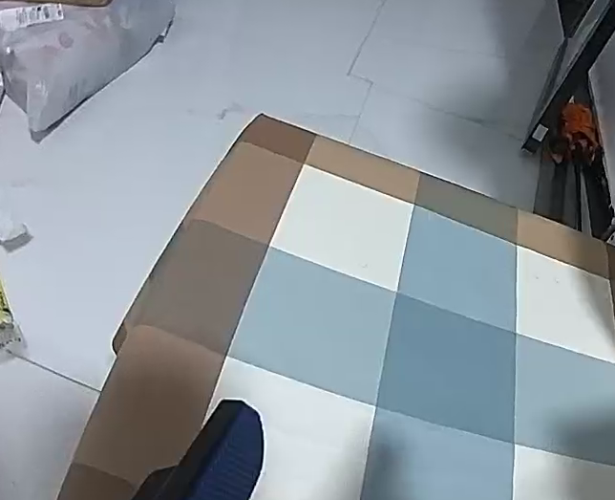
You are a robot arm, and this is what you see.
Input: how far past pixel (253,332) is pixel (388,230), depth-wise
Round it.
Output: 6cm
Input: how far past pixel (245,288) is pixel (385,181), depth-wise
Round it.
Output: 7cm
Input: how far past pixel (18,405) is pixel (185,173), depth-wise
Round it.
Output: 28cm
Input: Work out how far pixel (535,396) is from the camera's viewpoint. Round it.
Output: 25cm
